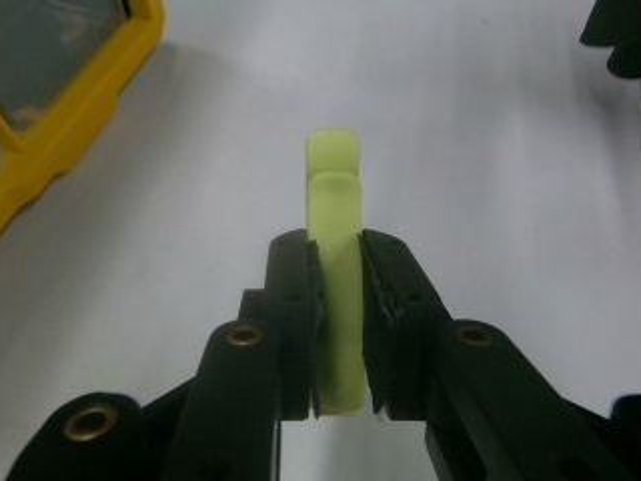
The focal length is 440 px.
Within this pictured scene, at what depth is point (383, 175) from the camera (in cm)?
25.2

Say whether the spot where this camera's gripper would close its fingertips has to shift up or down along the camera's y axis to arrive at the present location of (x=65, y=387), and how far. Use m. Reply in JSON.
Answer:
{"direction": "down", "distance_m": 0.055}

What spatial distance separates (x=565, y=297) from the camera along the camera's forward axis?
223mm

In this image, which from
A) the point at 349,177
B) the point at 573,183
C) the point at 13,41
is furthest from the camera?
the point at 573,183

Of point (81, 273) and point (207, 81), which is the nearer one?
point (81, 273)

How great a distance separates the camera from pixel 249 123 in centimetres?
26.4

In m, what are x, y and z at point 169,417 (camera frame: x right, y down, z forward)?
(-0.023, 0.027, 0.064)

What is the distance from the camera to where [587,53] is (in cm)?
32.4

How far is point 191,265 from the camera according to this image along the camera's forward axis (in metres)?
0.212

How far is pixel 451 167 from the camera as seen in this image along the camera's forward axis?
0.850 ft

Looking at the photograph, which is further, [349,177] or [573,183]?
[573,183]

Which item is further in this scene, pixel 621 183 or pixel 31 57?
pixel 621 183

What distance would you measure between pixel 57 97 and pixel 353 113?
17.1cm

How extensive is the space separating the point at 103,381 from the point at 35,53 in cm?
16.4

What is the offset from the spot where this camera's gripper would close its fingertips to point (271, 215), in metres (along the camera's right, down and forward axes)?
(-0.029, -0.021, 0.118)

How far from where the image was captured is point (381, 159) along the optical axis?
25.8cm

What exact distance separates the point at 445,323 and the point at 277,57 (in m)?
0.268

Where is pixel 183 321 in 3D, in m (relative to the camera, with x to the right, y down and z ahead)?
(-0.064, 0.038, 0.198)

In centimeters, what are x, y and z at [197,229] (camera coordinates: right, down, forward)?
(-6.4, -0.6, 22.3)

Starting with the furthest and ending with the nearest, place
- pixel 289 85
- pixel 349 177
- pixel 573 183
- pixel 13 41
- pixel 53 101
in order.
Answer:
pixel 289 85, pixel 573 183, pixel 53 101, pixel 13 41, pixel 349 177

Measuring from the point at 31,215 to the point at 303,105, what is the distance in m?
0.168

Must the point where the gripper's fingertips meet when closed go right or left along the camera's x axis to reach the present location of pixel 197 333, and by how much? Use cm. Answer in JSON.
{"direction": "left", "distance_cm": 5.9}

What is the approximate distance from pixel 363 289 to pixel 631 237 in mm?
224

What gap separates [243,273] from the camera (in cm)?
21.3

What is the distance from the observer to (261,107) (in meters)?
0.271

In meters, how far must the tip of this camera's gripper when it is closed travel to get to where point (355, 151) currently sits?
0.034

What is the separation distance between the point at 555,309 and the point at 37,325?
24.6 cm
